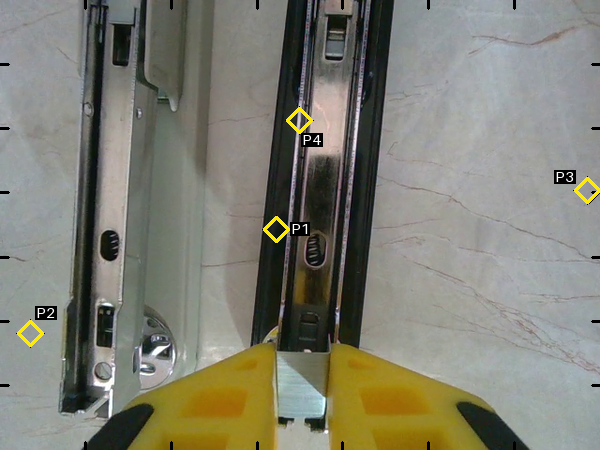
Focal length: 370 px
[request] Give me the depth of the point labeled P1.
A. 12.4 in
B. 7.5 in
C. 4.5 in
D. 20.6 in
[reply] C
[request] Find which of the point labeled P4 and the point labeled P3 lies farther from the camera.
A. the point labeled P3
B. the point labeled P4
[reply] A
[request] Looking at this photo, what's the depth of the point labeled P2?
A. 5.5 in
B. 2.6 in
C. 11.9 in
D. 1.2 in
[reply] A
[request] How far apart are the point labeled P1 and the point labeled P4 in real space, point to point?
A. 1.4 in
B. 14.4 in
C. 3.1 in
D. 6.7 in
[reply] A
